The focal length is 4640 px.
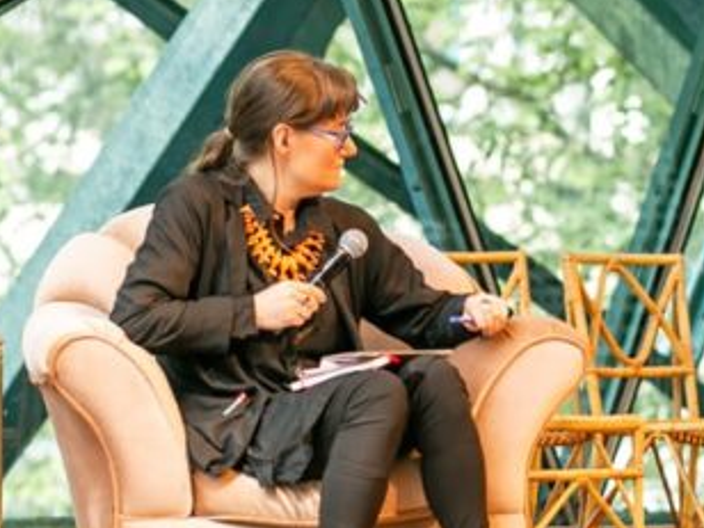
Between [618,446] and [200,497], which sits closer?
[200,497]

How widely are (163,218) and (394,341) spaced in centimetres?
110

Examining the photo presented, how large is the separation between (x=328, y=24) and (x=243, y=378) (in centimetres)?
465

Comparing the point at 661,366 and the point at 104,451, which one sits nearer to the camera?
the point at 104,451

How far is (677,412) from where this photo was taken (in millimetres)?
12422

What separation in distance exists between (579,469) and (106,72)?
166cm

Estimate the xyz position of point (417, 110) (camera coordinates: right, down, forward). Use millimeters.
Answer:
(177, -417, 12637)

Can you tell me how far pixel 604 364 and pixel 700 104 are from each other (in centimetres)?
103

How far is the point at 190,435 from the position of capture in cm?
776

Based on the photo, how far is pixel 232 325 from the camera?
775cm

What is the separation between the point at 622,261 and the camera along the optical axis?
1221cm

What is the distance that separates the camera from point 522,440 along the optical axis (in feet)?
26.2

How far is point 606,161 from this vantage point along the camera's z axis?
1330 centimetres

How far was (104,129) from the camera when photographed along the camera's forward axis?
39.6 feet

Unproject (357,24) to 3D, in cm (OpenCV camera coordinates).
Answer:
(2, -65, 1254)

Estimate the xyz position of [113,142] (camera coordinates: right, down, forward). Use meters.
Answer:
(-0.62, -0.31, 12.03)

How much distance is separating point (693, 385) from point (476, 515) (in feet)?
15.0

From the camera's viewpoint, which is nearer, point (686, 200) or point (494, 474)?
point (494, 474)

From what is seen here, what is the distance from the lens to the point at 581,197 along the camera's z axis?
1314cm

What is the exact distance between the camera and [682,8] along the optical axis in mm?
13463

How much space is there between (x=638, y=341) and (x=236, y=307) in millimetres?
5075
